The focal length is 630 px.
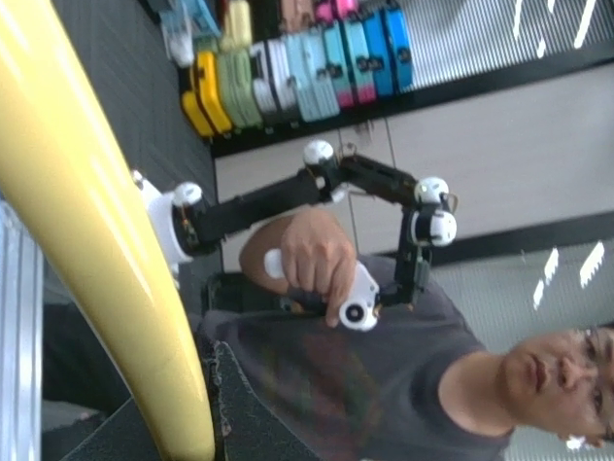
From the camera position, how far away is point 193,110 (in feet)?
13.28

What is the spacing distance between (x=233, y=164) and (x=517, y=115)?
1771mm

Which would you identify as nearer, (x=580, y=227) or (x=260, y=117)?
(x=580, y=227)

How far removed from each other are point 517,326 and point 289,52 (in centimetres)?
209.6

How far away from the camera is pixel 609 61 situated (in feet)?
13.24

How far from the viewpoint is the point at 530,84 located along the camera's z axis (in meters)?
4.09

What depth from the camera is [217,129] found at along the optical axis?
164.50 inches

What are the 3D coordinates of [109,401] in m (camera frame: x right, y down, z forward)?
(-0.345, 0.297, 1.046)

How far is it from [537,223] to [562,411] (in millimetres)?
3046

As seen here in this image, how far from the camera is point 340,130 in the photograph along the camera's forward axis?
4225mm

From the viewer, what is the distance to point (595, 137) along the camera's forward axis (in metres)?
3.92

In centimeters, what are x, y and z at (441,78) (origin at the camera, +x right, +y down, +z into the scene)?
(81.2, -95.2, 421.0)

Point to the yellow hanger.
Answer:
(66, 196)

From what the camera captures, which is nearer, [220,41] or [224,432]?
[224,432]

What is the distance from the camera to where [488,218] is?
389.4 centimetres

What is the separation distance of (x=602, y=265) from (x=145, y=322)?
4.02 metres

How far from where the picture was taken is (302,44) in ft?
13.10

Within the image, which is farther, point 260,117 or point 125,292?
point 260,117
